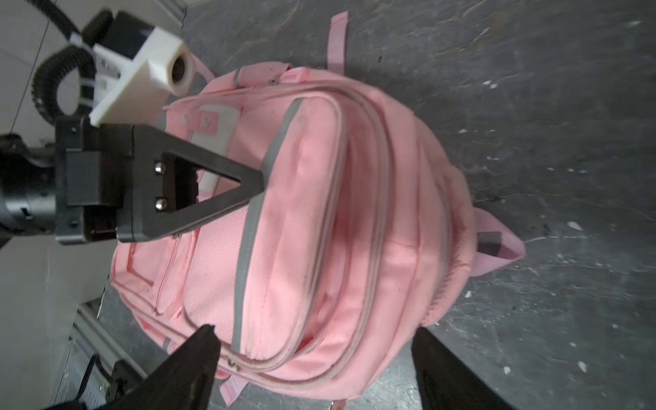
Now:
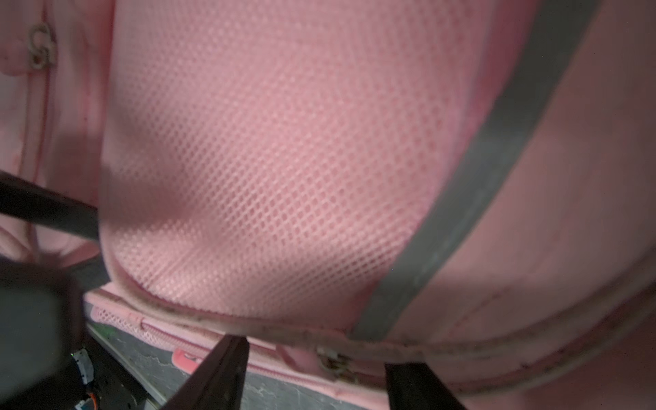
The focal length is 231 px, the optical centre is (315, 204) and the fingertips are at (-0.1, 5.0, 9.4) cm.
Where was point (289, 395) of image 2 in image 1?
[275, 404]
